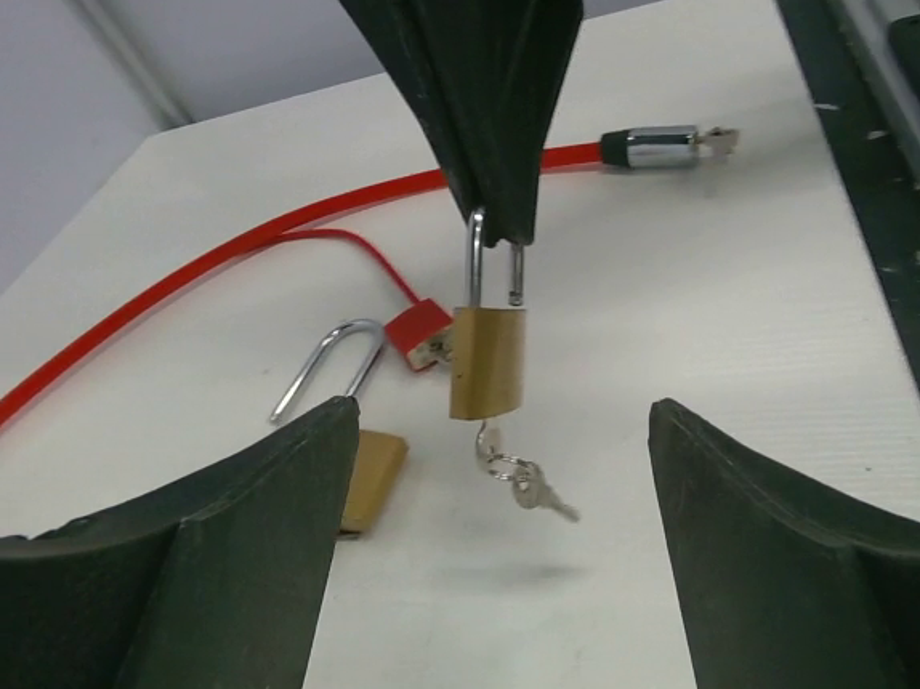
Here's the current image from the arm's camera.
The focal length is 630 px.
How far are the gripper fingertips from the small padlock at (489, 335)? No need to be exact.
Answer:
The distance separating the small padlock at (489, 335) from the fingertips is 3 centimetres.
